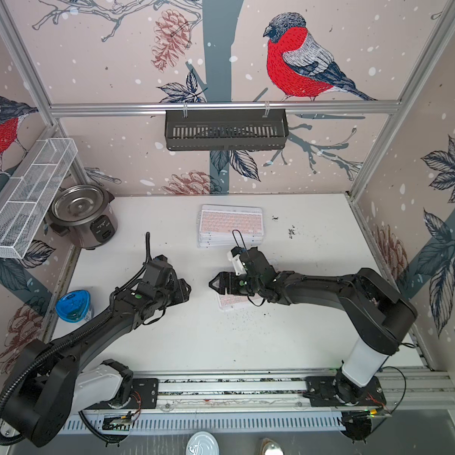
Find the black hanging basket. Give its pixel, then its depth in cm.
(185, 130), 95.7 cm
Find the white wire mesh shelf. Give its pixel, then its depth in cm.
(22, 207), 77.3 cm
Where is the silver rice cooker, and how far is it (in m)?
(83, 213), 1.006 m
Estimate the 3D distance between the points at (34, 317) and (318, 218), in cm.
109.9
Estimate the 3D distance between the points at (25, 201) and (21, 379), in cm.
55.0
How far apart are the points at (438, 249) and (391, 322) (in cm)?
45.7
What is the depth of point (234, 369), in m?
0.797
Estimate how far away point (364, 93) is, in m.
0.937
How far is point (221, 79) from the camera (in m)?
0.914
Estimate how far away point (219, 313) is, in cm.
89.7
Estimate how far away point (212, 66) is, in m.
0.885
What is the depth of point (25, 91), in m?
0.868
